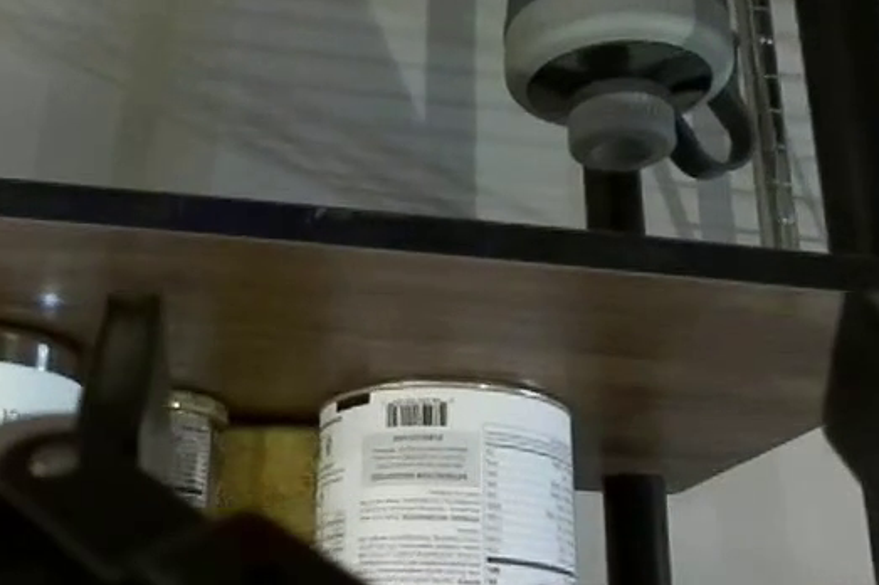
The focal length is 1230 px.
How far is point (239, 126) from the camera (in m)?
0.82
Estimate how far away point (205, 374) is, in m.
0.48
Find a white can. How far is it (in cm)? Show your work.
Position in the image: (446, 495)
Edge pixels: (317, 504), (574, 496)
Span in pixels = √((574 - 317)² + (504 - 496)²) = 257 px
True span ≈ 9.7 cm
Distance = focal length · true span / span in pixels = 1230 · 9.7 / 257 = 46.4 cm
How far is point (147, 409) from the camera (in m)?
0.13
